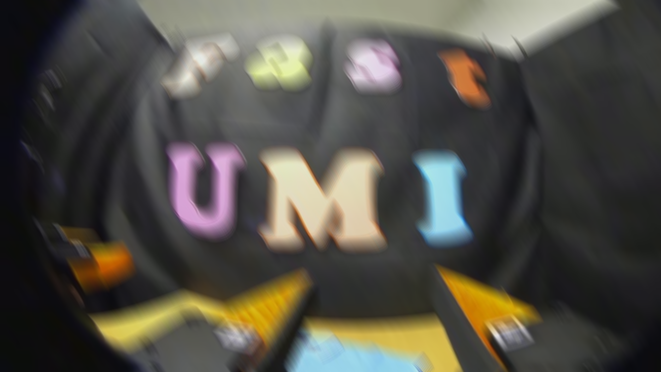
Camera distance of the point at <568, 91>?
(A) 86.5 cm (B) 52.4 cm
(B)
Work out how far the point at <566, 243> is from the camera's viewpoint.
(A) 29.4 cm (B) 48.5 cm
(B)
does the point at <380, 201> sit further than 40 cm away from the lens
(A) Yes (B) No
(A)
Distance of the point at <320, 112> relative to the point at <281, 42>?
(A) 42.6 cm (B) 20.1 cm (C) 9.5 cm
(A)
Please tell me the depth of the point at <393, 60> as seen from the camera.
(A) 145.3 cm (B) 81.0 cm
(B)
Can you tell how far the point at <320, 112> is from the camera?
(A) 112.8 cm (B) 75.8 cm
(B)
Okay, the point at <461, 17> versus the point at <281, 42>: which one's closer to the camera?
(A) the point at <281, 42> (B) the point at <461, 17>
(A)
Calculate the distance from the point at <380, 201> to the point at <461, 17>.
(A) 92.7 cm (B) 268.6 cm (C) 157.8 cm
(B)
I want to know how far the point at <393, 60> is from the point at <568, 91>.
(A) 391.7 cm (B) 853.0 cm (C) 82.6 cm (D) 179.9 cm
(C)
